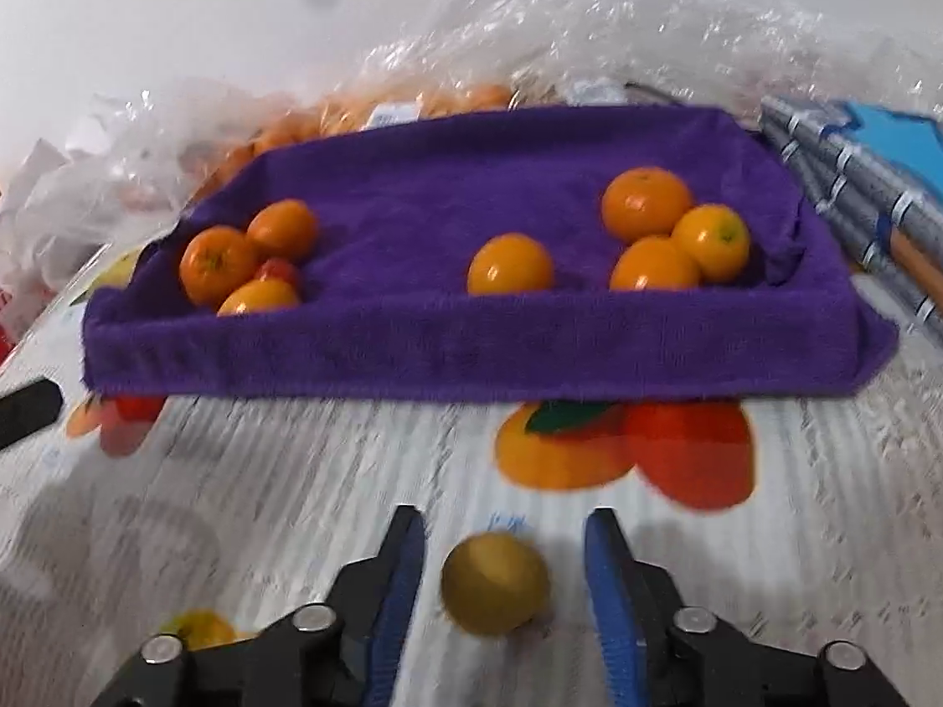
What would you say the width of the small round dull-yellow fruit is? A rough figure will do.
0.03 m
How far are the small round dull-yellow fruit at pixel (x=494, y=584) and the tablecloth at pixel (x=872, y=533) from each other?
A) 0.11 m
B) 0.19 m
A) 0.11 m
